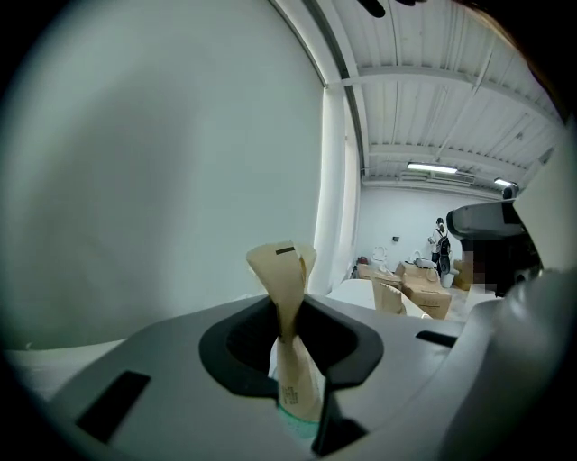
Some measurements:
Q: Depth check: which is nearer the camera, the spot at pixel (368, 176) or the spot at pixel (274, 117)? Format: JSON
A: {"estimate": "spot at pixel (274, 117)"}
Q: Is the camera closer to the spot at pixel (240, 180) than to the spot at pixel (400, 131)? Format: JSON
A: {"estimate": true}
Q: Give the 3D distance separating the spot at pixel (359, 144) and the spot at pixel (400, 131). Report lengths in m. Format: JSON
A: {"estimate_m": 0.93}
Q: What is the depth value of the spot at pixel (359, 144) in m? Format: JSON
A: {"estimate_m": 2.54}
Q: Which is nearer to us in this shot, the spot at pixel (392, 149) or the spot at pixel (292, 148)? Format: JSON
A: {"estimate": "spot at pixel (292, 148)"}
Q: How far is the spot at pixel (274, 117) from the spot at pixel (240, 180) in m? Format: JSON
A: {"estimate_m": 0.40}
